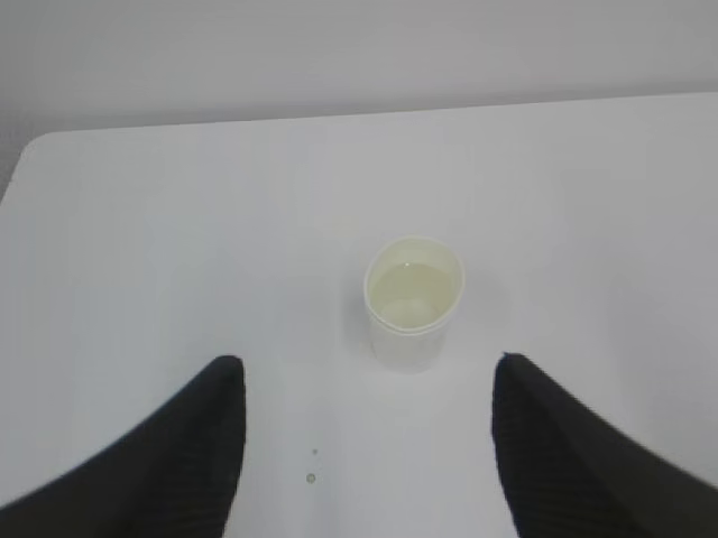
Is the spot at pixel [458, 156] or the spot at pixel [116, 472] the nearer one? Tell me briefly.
Looks like the spot at pixel [116, 472].
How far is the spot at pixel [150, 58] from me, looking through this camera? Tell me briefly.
Looks like 57.0 centimetres.
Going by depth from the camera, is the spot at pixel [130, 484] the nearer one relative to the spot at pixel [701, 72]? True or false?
true
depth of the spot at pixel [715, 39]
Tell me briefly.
Estimated at 60.1 centimetres.
